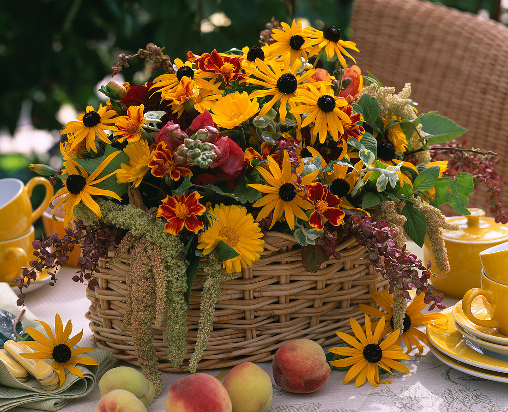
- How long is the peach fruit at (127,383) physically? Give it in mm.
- 59 millimeters
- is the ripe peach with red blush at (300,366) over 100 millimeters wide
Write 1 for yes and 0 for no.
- 0
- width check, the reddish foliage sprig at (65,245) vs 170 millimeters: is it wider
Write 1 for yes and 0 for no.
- 0
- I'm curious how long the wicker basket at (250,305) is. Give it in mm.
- 357 millimeters
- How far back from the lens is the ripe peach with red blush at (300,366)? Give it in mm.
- 829 millimeters
